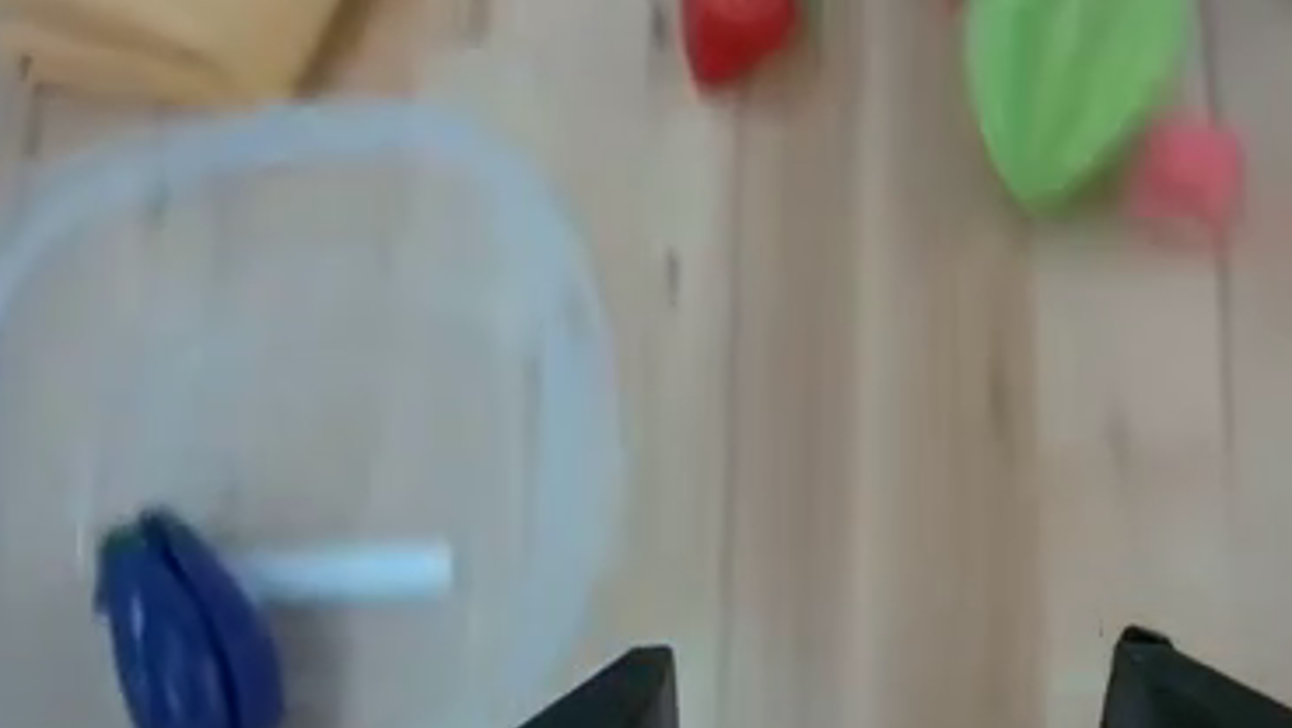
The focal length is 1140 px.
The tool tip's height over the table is 6.3 inches.
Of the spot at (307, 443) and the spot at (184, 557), the spot at (184, 557) is higher.
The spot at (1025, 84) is 1.2 inches above the table.
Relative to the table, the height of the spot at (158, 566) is 1.3 inches.
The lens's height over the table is 10.7 inches.
